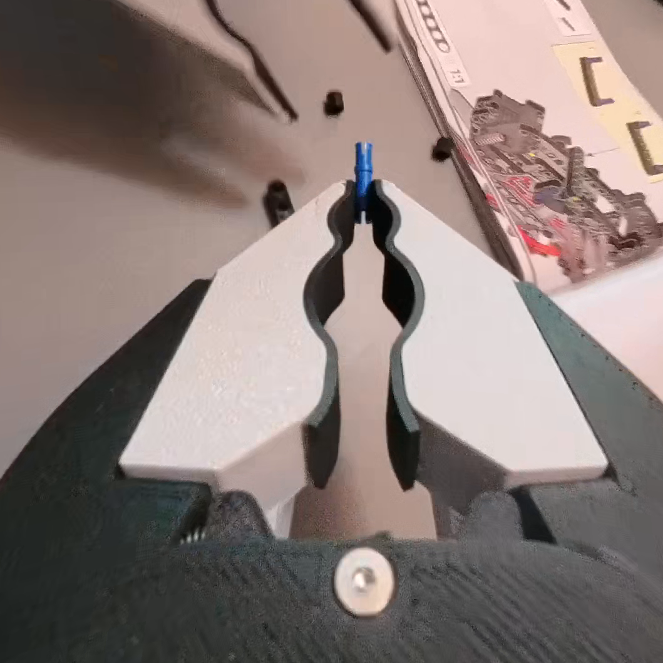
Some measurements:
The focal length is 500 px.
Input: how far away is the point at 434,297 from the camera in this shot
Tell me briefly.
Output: The depth is 0.090 meters.
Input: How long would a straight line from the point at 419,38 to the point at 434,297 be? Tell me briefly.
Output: Straight line: 0.195 meters.
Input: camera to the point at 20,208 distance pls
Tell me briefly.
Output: The camera is 0.180 meters from the point at 20,208.
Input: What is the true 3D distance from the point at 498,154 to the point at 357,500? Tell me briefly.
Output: ~0.157 meters
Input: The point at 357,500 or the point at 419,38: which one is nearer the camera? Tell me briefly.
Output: The point at 357,500, by the look of it.
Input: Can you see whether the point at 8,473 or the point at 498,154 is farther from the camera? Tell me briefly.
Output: That would be the point at 498,154.
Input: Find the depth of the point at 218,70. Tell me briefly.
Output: The camera is 0.144 meters from the point at 218,70.
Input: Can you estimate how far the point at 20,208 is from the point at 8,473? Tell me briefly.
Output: Around 0.143 meters.
